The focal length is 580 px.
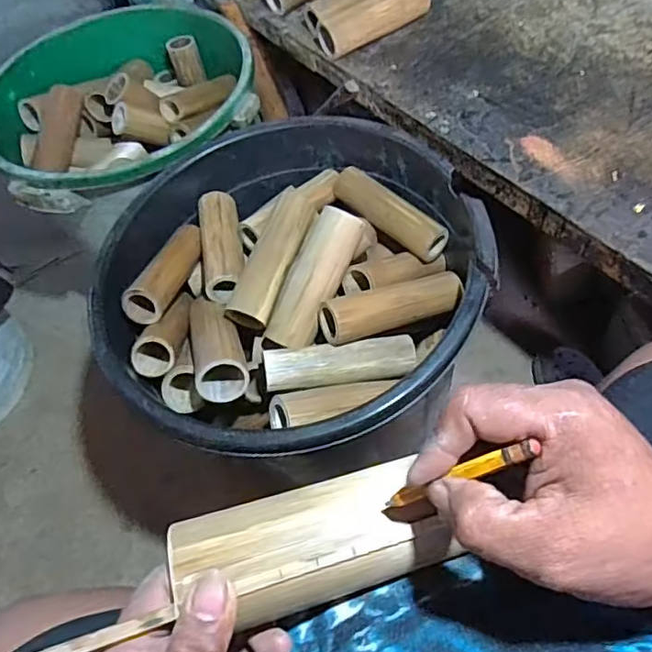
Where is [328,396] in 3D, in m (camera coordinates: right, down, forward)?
(0.005, 0.080, 0.670)

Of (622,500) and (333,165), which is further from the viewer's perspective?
(333,165)

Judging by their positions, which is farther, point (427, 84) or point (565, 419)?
point (427, 84)

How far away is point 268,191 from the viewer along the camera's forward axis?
2.984 feet

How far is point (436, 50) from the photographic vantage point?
2.807 feet

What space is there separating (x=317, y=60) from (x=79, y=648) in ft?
2.837

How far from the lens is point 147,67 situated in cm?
114.2

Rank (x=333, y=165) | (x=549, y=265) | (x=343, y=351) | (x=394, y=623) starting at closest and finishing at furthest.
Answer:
(x=394, y=623)
(x=343, y=351)
(x=333, y=165)
(x=549, y=265)

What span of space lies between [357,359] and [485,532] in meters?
0.457

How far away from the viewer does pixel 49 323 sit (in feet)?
4.646

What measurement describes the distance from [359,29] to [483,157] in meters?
0.296

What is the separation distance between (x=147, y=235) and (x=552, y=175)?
0.531 meters

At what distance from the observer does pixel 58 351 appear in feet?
4.508

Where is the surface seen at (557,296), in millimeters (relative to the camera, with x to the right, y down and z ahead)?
(467, -61, 1133)

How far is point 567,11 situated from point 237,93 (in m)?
0.533

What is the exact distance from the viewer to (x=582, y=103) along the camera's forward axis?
760 millimetres

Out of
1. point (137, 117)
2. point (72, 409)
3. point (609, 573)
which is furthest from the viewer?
point (72, 409)

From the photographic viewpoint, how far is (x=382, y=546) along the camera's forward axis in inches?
10.91

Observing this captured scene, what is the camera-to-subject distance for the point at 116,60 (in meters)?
1.126

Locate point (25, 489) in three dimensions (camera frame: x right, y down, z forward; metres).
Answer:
(-0.586, 0.317, 1.192)

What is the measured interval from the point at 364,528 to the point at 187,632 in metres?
0.087

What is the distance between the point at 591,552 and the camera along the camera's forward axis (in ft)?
0.685

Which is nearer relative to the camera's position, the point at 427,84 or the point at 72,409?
the point at 427,84
